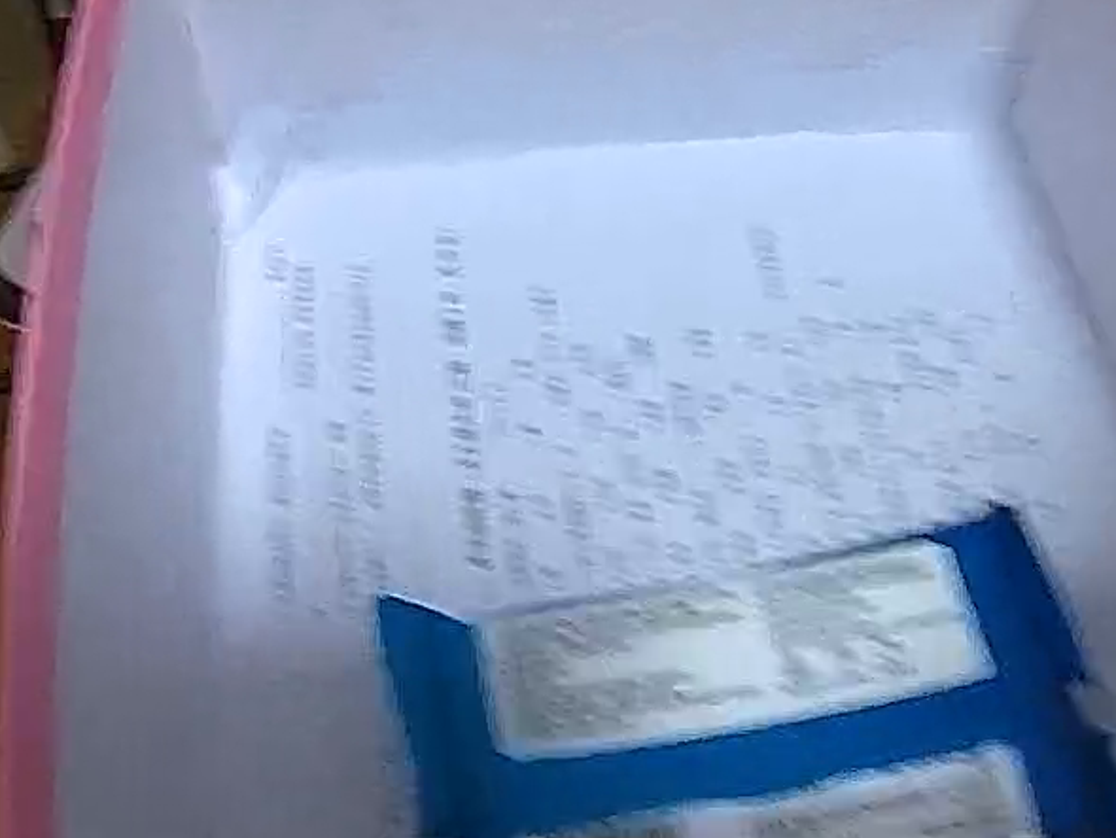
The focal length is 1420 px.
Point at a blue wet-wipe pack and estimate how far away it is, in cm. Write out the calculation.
Position in the image: (691, 772)
Opposite edges: (420, 822), (1086, 670)
Span in pixels = sqrt((1086 - 420)^2 + (822 - 670)^2) = 683 px
Real span: about 12.3 cm
Depth = focal length * real span / span in pixels = 1420 * 12.3 / 683 = 25.6 cm
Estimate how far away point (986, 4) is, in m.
0.31
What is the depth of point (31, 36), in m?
1.16
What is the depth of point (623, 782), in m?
0.23
